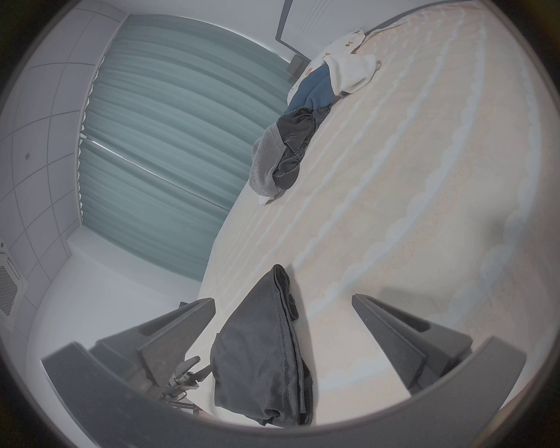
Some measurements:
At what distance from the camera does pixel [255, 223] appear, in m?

0.474m or so.

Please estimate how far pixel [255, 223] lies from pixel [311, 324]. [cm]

Somewhere around 36.6cm.

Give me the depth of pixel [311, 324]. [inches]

Around 5.6in.

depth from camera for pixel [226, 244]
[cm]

About 80.3cm from the camera.

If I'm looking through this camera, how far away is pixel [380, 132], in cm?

16.3cm or so.

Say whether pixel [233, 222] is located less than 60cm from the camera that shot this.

nope

